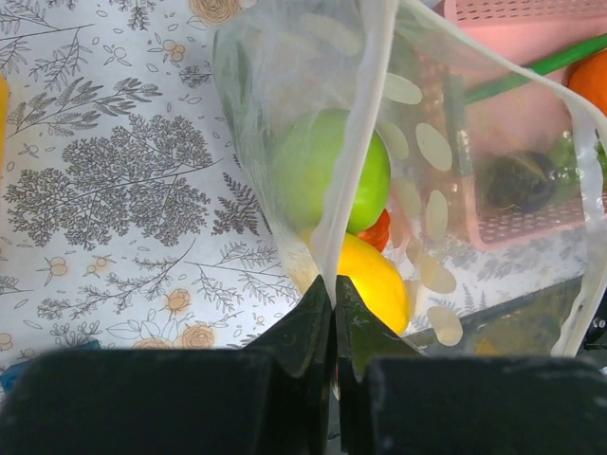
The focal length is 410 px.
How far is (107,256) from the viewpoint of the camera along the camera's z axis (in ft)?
1.124

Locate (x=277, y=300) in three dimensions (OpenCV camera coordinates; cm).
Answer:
(-2.3, 6.8, 38.0)

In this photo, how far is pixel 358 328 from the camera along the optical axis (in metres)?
0.093

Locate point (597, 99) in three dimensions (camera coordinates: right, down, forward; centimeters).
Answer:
(30.4, -13.4, 39.5)

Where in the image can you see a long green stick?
(552, 64)

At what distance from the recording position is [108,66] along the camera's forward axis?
1.072 feet

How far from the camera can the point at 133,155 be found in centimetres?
33.8

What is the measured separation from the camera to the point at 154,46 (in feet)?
1.089

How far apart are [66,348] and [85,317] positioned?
29 millimetres

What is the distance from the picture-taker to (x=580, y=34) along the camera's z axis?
0.420 meters

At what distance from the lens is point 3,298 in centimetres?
33.0

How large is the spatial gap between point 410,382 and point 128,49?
0.362 m

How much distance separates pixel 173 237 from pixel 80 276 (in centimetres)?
7.6

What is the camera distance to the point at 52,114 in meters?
0.322

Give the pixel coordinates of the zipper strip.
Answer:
(598, 190)

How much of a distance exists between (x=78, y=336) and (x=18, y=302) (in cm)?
4.9

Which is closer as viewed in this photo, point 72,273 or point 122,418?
point 122,418

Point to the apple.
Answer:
(315, 171)

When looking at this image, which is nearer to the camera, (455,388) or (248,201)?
(455,388)

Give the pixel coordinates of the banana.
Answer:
(374, 280)
